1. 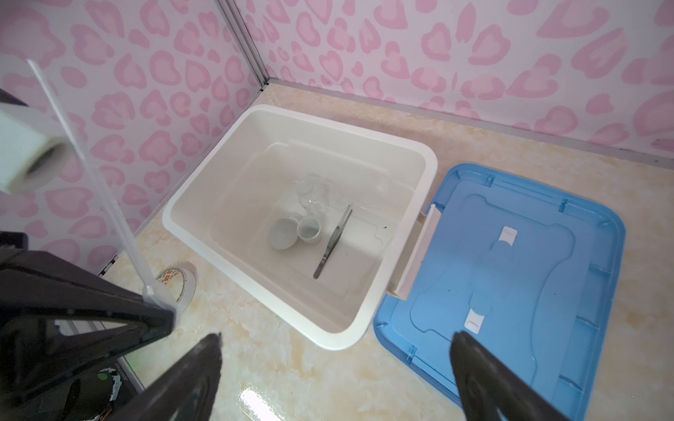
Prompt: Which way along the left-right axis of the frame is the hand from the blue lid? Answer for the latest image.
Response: left

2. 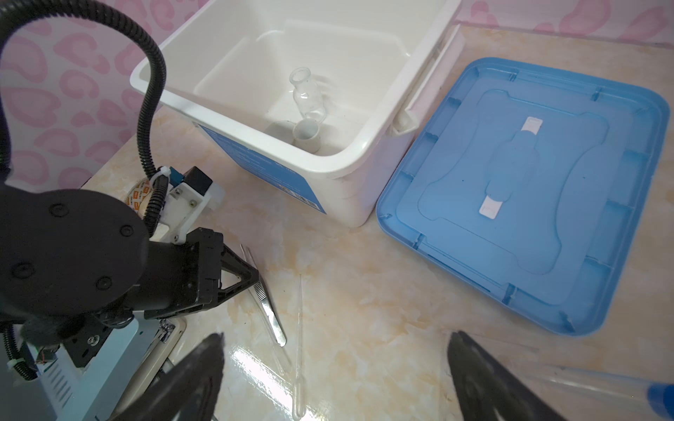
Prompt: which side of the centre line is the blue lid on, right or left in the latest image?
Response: right

